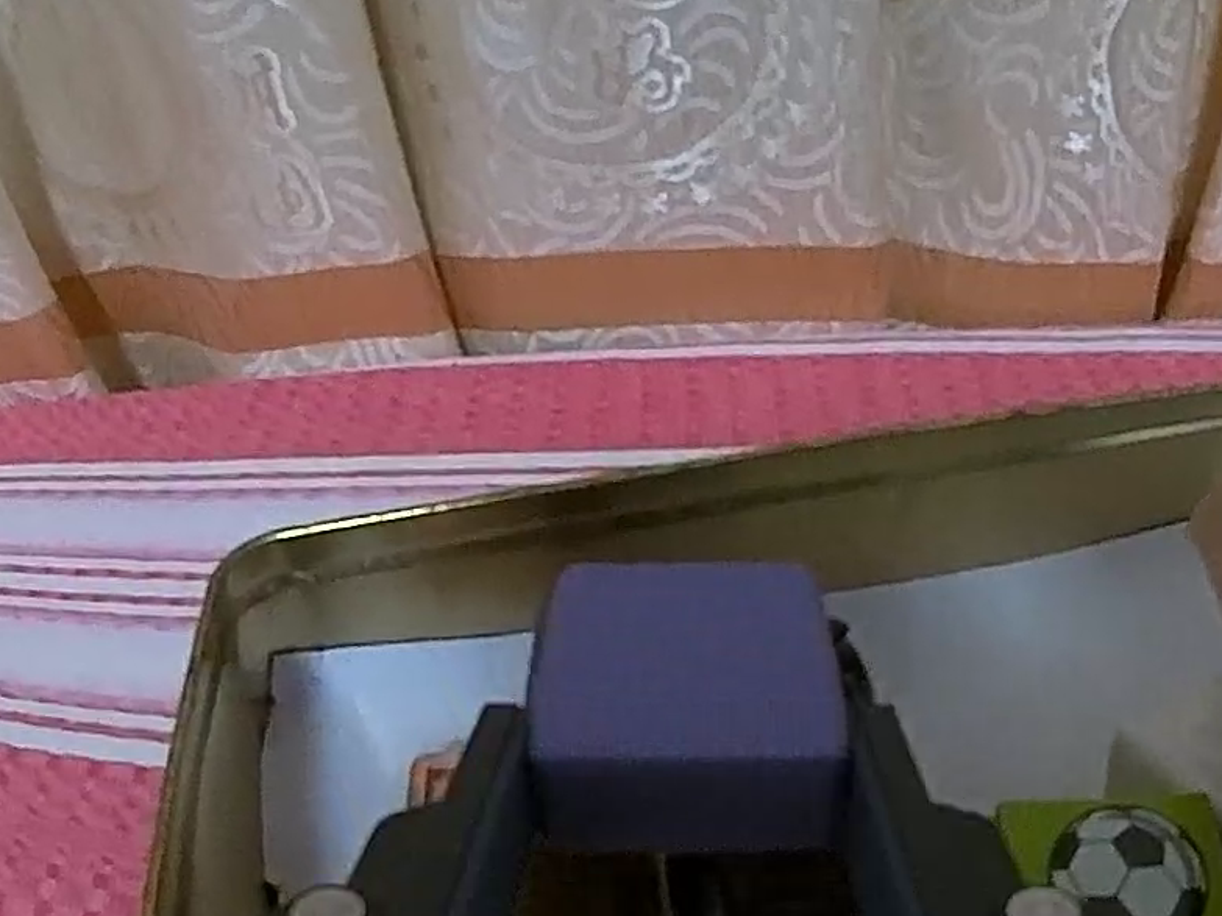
Input: From this vantage point, how far off is the small purple block?
Output: About 10.9 cm.
Input: how wide the small purple block is?
Output: About 3.8 cm.
